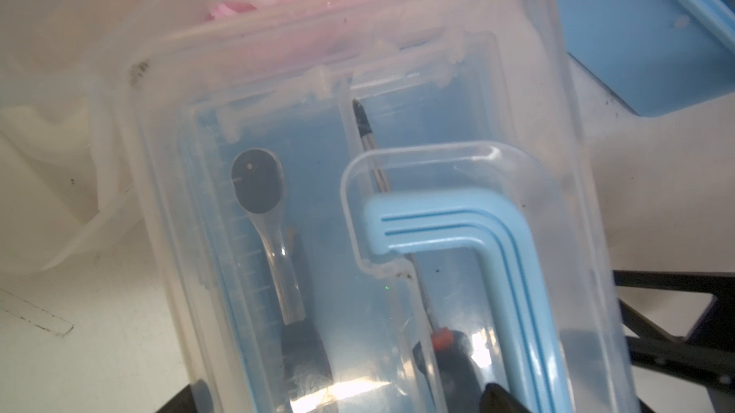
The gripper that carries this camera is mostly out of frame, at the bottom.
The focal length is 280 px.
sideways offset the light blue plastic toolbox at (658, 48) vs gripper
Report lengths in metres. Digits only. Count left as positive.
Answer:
-0.194
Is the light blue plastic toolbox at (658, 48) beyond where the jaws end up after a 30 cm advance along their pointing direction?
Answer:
No
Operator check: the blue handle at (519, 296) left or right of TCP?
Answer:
right
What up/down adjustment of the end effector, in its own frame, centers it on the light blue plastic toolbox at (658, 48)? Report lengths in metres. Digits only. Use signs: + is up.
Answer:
0.112
